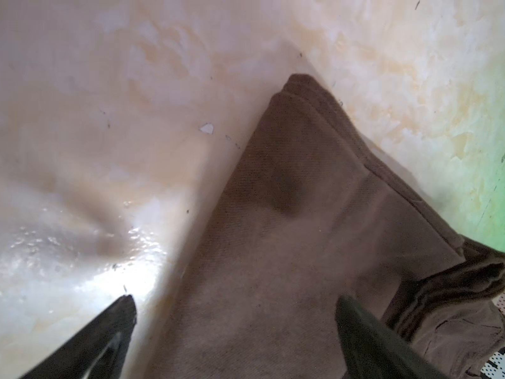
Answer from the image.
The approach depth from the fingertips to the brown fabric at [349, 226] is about 2.9 inches.
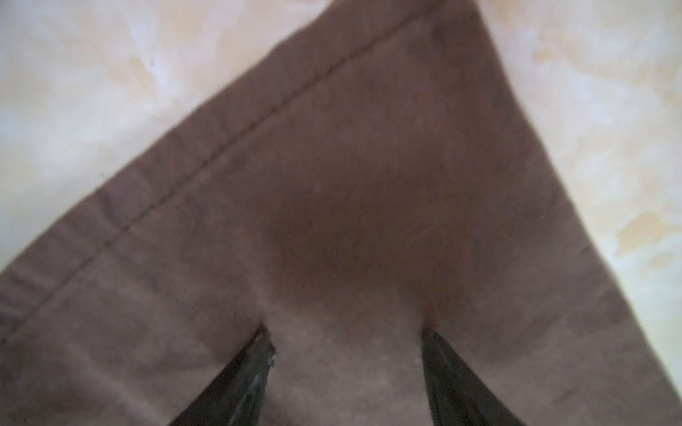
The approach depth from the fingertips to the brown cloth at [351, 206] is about 0.7 inches.
